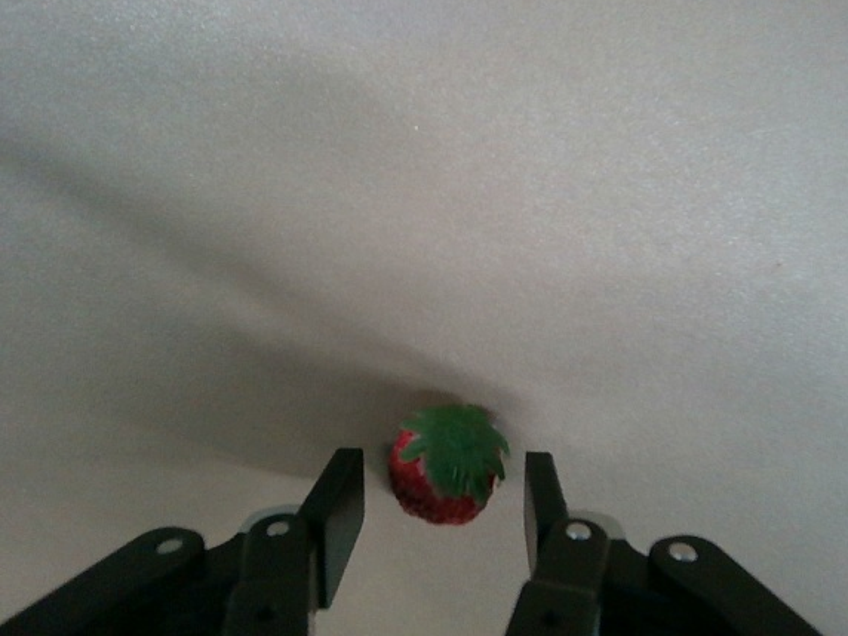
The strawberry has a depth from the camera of 0.151 meters.
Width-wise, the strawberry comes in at 0.029 meters.
